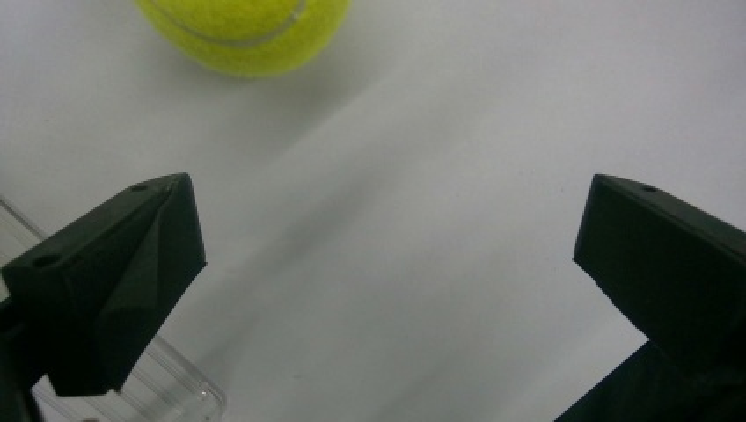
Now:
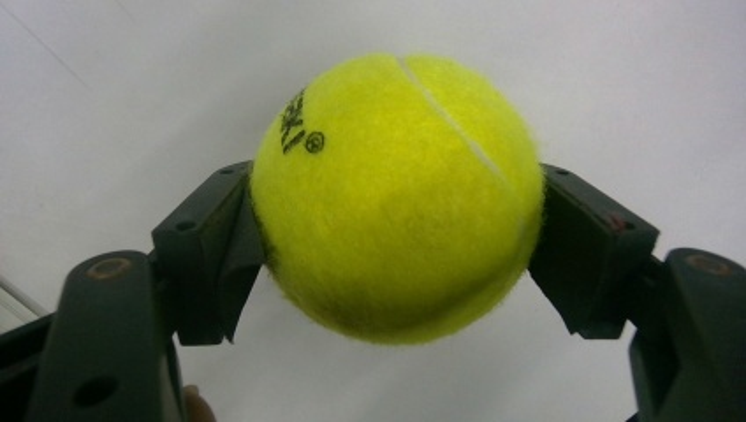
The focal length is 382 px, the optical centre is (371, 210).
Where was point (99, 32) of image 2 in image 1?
out of view
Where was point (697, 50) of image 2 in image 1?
[683, 16]
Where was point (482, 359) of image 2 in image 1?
[482, 304]
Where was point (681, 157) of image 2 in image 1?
[667, 116]
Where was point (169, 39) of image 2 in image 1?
out of view
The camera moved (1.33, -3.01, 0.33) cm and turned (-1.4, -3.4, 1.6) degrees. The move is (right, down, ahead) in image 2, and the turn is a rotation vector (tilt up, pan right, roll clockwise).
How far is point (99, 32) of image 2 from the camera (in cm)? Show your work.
Match in image 1: out of view, so can't triangulate
Depth ≈ 13.3 cm
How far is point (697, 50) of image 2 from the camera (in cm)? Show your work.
Match in image 1: (683, 16)
Lens distortion: small
Without the rotation = (683, 16) rotated by (1.4, 3.4, -1.6) degrees = (721, -16)
Shift in y = -16 − 50 = -66 px
Pixels from centre = -16 − 210 = -226 px
Depth = (focal length × move down − pixels from centre × move ahead) / shift = (382 × (-3.01) − (-226) × 0.33) / (-66) = (-1149.82 − (-74.58)) / (-66) = -1075.24 / (-66) = 16.3 cm
